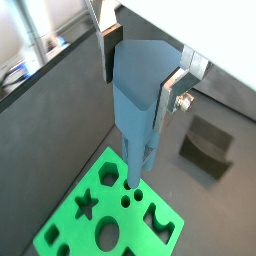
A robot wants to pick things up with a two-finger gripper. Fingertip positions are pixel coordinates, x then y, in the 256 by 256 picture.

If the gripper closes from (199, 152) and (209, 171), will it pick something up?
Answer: No

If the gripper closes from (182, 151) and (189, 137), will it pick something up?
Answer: No

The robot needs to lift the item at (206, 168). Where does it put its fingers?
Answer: [[207, 151], [212, 177]]

